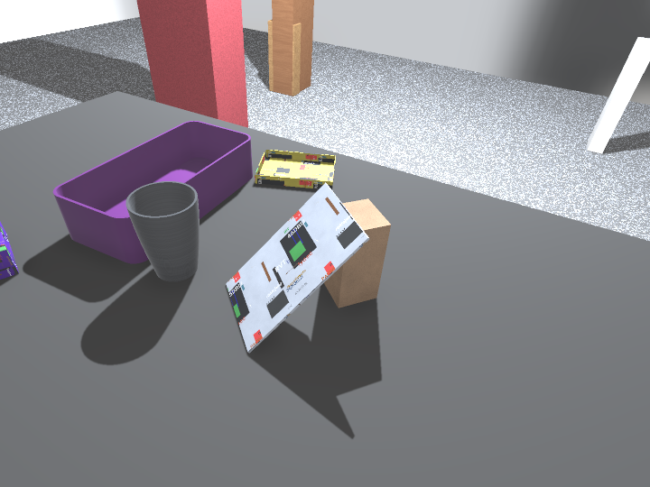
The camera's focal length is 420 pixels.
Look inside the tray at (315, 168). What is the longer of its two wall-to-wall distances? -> ~16.7 cm
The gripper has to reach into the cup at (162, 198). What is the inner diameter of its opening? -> ~9.2 cm
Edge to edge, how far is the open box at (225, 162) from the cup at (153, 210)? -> ~0.9 cm
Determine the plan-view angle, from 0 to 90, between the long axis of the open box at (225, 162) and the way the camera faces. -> ~22°
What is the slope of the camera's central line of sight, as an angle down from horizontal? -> ~38°
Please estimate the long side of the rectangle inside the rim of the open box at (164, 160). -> ~35.4 cm
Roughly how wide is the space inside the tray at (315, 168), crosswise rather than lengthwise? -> ~12.2 cm
